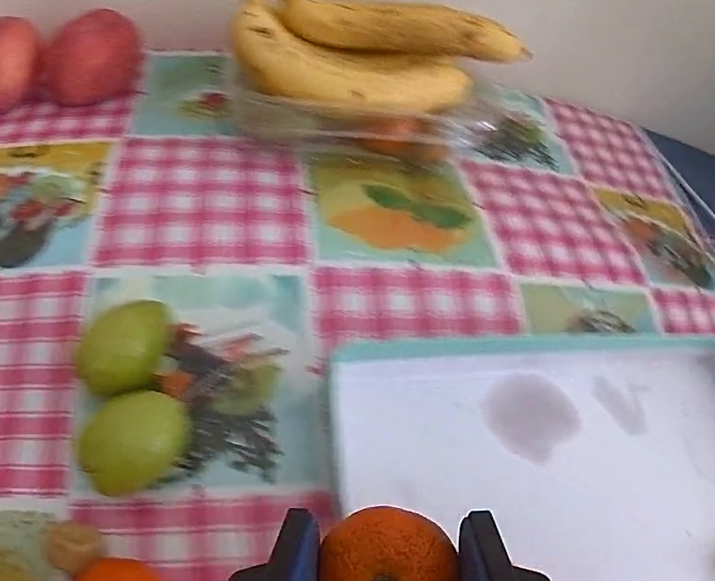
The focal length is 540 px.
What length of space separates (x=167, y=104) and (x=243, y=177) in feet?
0.359

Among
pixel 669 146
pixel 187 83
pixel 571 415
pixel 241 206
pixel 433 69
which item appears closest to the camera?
pixel 571 415

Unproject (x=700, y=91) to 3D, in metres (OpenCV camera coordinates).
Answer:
(0.388, -0.250, 0.508)

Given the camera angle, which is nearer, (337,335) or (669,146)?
(337,335)

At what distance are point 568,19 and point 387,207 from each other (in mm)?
297

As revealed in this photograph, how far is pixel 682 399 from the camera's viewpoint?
1.013 ft

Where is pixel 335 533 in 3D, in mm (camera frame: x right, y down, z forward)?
(-5, 54, 112)

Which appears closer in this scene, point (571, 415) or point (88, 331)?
point (88, 331)

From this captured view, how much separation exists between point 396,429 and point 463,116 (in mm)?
207

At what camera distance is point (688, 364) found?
0.328 metres

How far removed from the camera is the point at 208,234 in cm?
29.7

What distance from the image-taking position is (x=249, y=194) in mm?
324

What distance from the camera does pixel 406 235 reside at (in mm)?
328

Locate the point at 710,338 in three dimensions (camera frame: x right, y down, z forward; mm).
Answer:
(238, 24, 310)

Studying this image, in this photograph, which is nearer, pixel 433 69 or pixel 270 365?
pixel 270 365

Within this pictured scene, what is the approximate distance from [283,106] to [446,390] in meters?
0.189

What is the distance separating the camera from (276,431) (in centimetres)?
24.3

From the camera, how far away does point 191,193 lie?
0.315m

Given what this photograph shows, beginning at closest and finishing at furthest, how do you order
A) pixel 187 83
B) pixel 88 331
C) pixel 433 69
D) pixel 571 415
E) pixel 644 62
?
pixel 88 331, pixel 571 415, pixel 433 69, pixel 187 83, pixel 644 62

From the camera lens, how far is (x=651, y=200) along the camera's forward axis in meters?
0.453

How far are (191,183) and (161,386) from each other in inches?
5.34

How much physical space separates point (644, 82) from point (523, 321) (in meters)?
0.382

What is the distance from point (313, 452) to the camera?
24.0 cm
